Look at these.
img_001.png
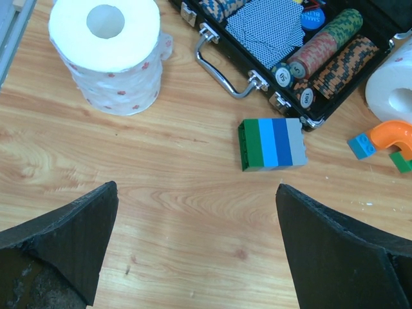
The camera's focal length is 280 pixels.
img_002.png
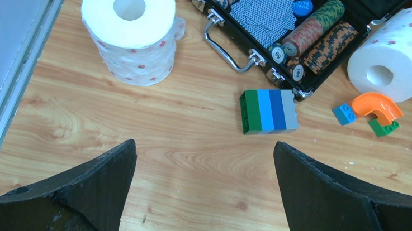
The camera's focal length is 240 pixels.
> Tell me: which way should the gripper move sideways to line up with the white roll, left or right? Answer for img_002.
Left
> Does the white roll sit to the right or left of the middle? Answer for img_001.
Left
